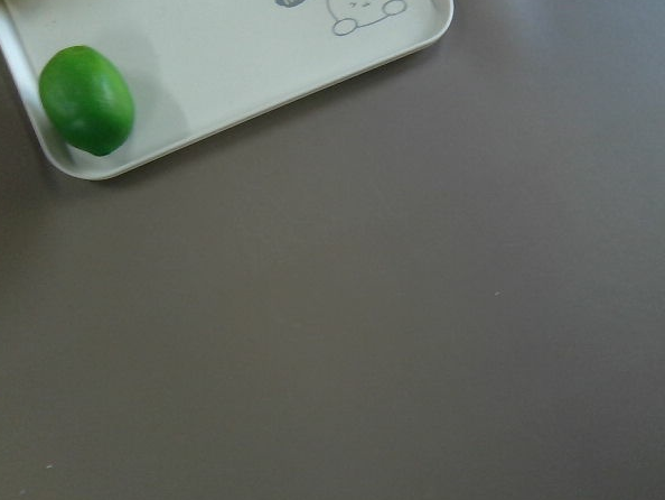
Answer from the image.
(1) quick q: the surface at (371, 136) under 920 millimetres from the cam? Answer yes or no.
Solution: Yes
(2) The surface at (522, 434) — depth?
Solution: 341 millimetres
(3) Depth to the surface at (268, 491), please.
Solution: 328 millimetres
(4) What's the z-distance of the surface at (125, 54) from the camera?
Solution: 368 millimetres
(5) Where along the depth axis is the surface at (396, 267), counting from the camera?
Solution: 355 millimetres
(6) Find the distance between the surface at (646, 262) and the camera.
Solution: 364 millimetres
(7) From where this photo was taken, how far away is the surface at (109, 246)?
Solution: 348 millimetres
